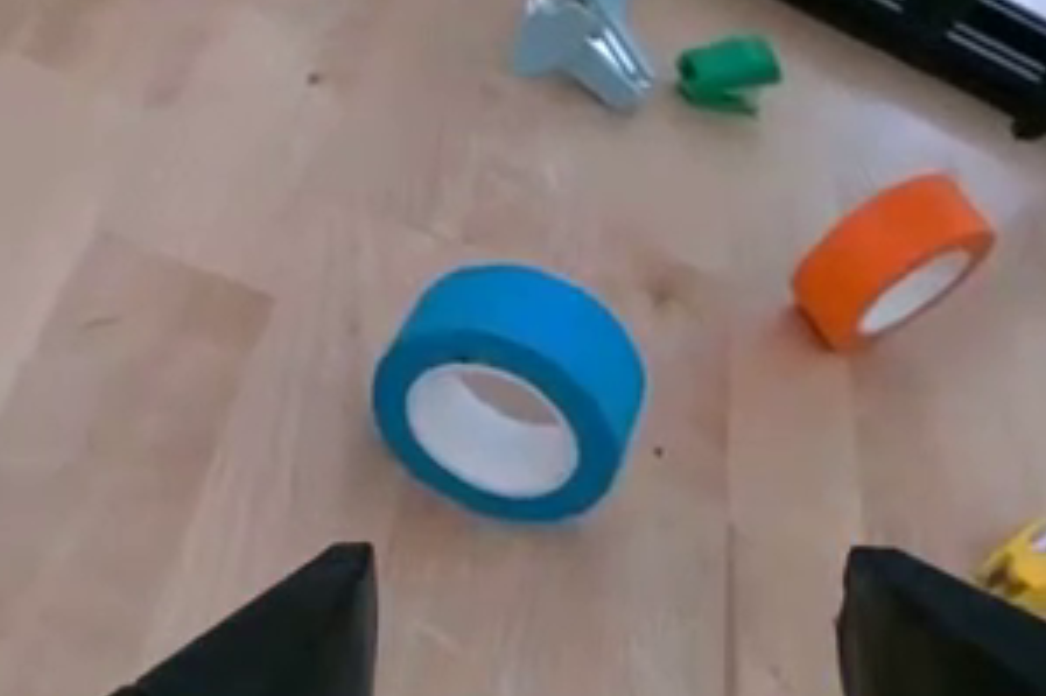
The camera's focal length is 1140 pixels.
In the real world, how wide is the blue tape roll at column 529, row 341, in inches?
2.2 in

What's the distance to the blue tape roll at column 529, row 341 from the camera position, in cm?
24.7 cm

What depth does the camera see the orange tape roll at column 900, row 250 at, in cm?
34.7 cm

